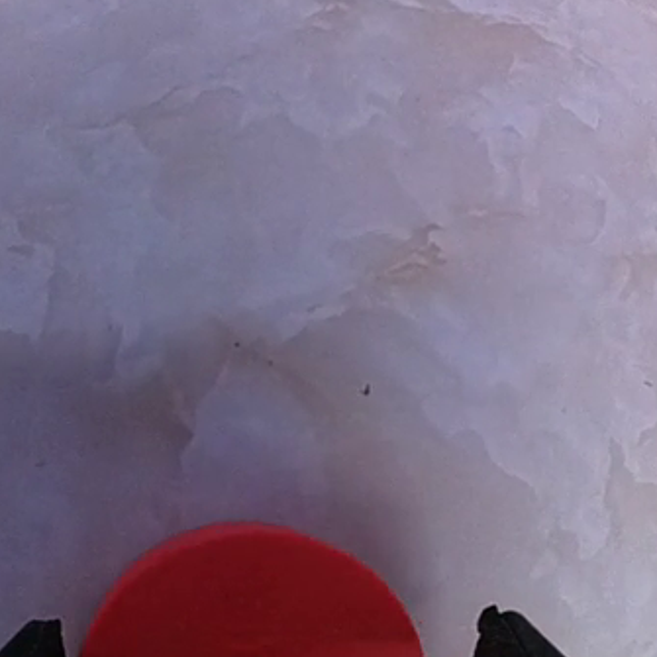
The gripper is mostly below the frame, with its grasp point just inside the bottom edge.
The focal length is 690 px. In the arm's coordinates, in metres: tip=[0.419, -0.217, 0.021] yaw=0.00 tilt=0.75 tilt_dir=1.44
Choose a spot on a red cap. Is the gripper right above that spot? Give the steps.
Red cap: pixel (248, 652)
Spot straight below the gripper: (274, 653)
Gap right in the picture: about -0.004 m
Gap up in the picture: about 0.003 m
Picture right, in the arm's axes = (cos(yaw), sin(yaw)) = (cos(0.00), sin(0.00)) = (1.000, 0.000)
Picture up, in the arm's axes = (-sin(yaw), cos(yaw)) = (0.000, 1.000)
Move = gap right * picture right + gap up * picture up = -0.004 * (1.000, 0.000) + 0.003 * (0.000, 1.000) = (-0.004, 0.003) m
Goal = tip + move = (0.419, -0.217) + (-0.004, 0.003) = (0.415, -0.214) m
Length of the move = sqrt((-0.004)^2 + 0.003^2) = 0.005 m
Lined up (within 0.02 m)? 0.005 < 0.02, so yes
